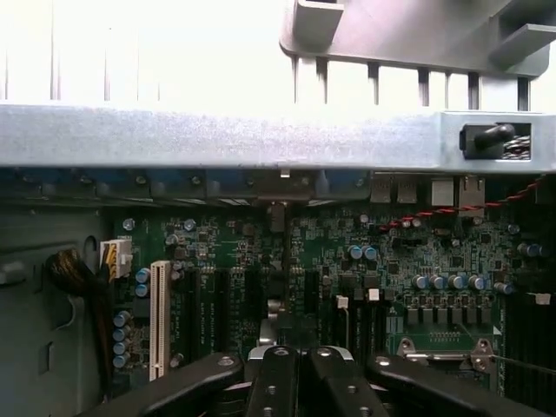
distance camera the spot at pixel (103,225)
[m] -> 0.230 metres
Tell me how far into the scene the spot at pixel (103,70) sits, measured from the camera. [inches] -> 9.8 inches
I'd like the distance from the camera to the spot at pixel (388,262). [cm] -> 23.9 centimetres
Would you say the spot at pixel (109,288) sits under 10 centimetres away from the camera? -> nope
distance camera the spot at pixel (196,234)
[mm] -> 236 millimetres
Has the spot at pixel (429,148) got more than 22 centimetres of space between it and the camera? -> nope
